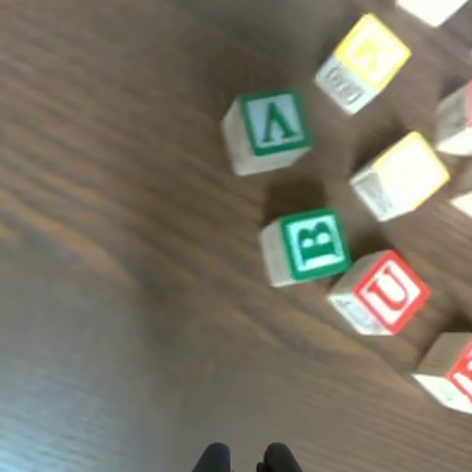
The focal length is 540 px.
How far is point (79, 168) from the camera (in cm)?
25.3
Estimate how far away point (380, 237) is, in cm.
28.9
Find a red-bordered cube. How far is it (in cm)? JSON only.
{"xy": [464, 374], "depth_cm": 26.1}
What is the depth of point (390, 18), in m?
0.303
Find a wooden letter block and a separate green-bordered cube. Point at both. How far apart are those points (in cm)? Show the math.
Wooden letter block: at (380, 293), depth: about 25.3 cm
Separate green-bordered cube: at (305, 240), depth: about 24.6 cm
Offset across the image: about 4.4 cm
Depth offset = 25.3 - 24.6 = 0.7 cm
Straight-line distance = sqrt(offset across the image^2 + depth offset^2) = sqrt(4.4^2 + 0.7^2) = 4.5 cm
